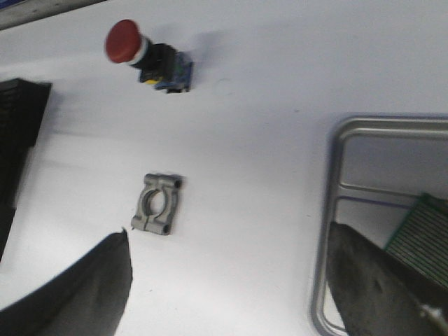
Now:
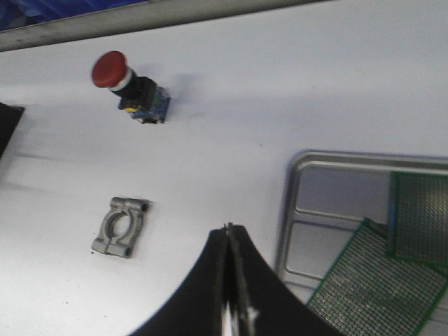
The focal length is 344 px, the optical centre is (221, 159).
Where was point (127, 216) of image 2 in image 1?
[162, 193]
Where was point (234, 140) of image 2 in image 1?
[267, 106]
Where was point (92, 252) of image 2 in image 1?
[132, 228]
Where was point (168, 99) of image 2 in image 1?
[190, 64]
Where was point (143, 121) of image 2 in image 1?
[167, 91]
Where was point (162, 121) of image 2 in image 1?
[187, 89]
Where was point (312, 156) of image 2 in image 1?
[357, 122]
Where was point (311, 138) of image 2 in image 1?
[356, 99]
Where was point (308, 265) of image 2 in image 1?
hidden
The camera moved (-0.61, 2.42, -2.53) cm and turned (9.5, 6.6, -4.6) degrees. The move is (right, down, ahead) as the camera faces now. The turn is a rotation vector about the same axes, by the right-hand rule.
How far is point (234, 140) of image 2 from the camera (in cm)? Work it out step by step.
Same point in image 1: (267, 106)
Lens distortion: small
Without the rotation = (267, 106) rotated by (-9.5, -6.6, 4.6) degrees = (229, 166)
Parallax in y = 166 - 140 = 26 px
Pixels from centre = 166 - 159 = 7 px
Depth = (focal length * move down - pixels from centre * move ahead) / parallax = (344 * 2.42 - 7 * (-2.53)) / 26 = (832.48 - (-17.71)) / 26 = 850.19 / 26 = 32.7 cm
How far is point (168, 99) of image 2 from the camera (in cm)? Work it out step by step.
Same point in image 1: (190, 64)
Lens distortion: small
Without the rotation = (190, 64) rotated by (-9.5, -6.6, 4.6) degrees = (156, 119)
Parallax in y = 119 - 99 = 20 px
Pixels from centre = 119 - 159 = -40 px
Depth = (focal length * move down - pixels from centre * move ahead) / parallax = (344 * 2.42 - (-40) * (-2.53)) / 20 = (832.48 - 101.2) / 20 = 731.28 / 20 = 36.6 cm
